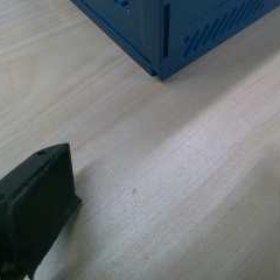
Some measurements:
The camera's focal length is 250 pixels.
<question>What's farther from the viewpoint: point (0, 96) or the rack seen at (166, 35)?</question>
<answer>Point (0, 96).</answer>
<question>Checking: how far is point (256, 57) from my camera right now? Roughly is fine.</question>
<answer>13 cm.</answer>
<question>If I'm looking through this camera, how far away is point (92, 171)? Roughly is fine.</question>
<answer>11 cm.</answer>
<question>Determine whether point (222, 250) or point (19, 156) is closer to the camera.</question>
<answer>Point (222, 250).</answer>
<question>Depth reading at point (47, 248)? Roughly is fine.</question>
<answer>8 cm.</answer>
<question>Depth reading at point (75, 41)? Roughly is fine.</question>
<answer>14 cm.</answer>
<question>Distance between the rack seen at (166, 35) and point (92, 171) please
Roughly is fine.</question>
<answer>6 cm.</answer>
